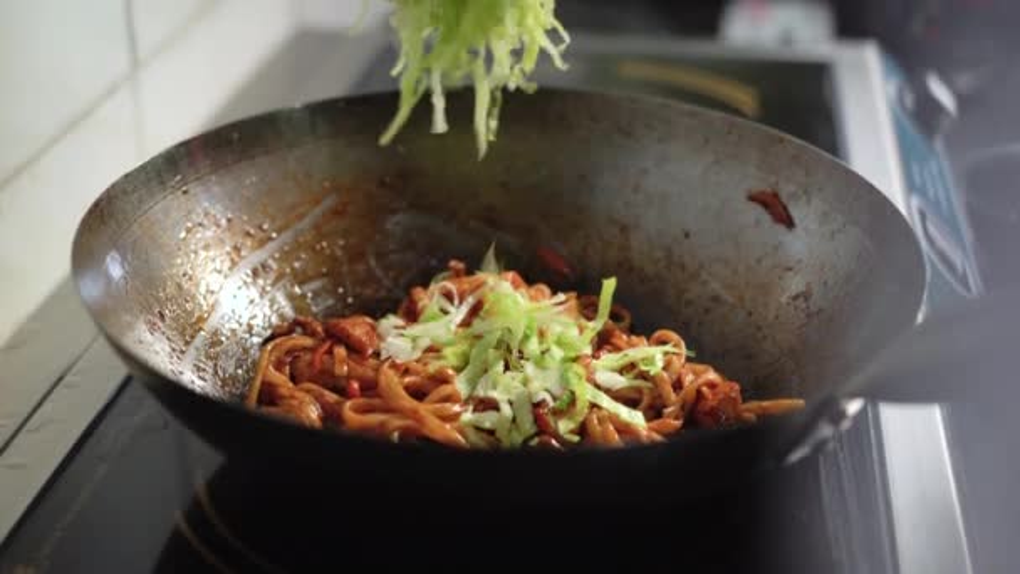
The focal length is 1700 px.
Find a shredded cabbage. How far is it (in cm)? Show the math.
Pixel: (519, 354)
Edges: (381, 321), (646, 385)
Size in pixels = sqrt((646 - 381)^2 + (385 - 321)^2) = 273 px
Actual size ≈ 12.0 cm
Distance = focal length * actual size / size in pixels = 1700 * 12.0 / 273 = 74.7 cm
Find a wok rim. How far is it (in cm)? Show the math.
Pixel: (581, 450)
Edges: (78, 289), (923, 282)
Size in pixels = sqrt((923 - 78)^2 + (289 - 282)^2) = 845 px
Actual size ≈ 29.8 cm
Distance = focal length * actual size / size in pixels = 1700 * 29.8 / 845 = 60.0 cm
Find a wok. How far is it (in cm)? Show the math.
Pixel: (524, 197)
Edges: (74, 264), (920, 277)
Size in pixels = sqrt((920 - 74)^2 + (277 - 264)^2) = 846 px
Actual size ≈ 38.9 cm
Distance = focal length * actual size / size in pixels = 1700 * 38.9 / 846 = 78.2 cm
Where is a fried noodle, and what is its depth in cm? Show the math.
Pixel: (497, 371)
Edges: (260, 361), (799, 401)
Size in pixels = sqrt((799 - 260)^2 + (401 - 361)^2) = 540 px
Actual size ≈ 23.7 cm
Distance = focal length * actual size / size in pixels = 1700 * 23.7 / 540 = 74.6 cm
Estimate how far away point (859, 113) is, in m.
0.982
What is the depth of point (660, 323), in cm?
80.9
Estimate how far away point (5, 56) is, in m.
0.756
